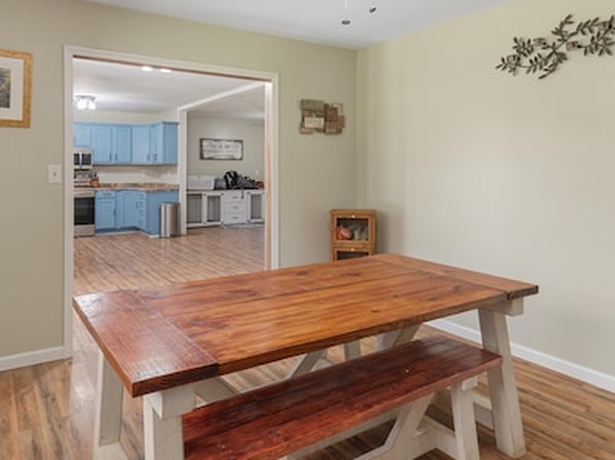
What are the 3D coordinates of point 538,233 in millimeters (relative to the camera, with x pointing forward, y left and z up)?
(2864, -1418, -10)

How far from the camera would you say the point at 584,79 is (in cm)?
257

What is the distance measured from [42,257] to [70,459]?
1.32 m

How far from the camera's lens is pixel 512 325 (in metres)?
3.05

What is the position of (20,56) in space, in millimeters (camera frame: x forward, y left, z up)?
(2566, 1691, 1029)

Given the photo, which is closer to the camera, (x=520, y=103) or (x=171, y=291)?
(x=171, y=291)

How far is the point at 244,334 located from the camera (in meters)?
1.36

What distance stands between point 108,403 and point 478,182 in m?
2.59

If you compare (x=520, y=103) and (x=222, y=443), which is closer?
(x=222, y=443)

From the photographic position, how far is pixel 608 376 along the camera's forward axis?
2.60 meters

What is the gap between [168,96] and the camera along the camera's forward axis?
6.45 metres

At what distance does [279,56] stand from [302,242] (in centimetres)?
153

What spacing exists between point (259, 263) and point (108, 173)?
439cm

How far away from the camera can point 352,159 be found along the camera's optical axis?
404 cm

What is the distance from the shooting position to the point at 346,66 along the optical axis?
3.91 m

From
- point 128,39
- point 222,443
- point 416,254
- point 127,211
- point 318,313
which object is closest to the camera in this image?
point 222,443

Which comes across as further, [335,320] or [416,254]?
[416,254]

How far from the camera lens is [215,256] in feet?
20.2

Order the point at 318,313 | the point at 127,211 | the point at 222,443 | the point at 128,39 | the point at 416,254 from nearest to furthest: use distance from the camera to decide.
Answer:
the point at 222,443, the point at 318,313, the point at 128,39, the point at 416,254, the point at 127,211

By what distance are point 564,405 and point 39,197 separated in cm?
315

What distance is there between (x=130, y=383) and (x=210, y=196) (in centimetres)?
804

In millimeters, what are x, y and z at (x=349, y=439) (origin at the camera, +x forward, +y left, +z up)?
(2104, -181, -922)

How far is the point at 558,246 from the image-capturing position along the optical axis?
277 centimetres
